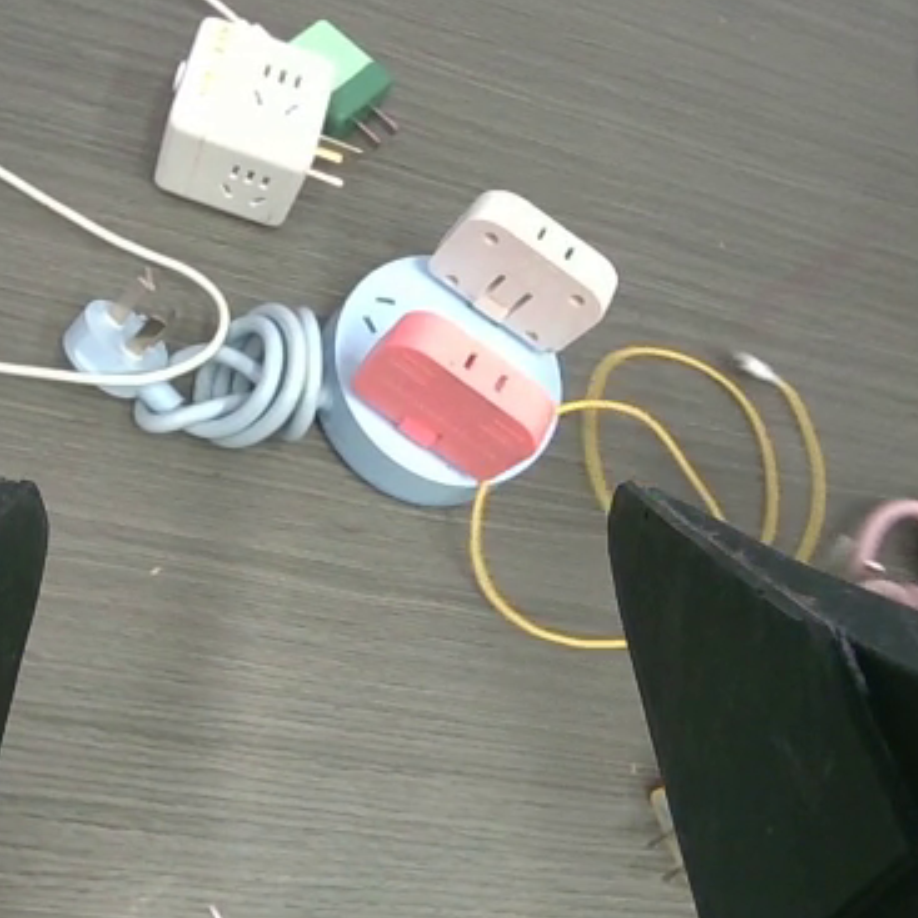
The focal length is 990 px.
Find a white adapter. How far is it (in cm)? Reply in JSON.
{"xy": [241, 141], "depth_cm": 37.3}
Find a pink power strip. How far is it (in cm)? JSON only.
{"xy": [431, 378], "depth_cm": 33.3}
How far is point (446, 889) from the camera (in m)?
0.348
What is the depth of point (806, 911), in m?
0.088
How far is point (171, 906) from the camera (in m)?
0.320
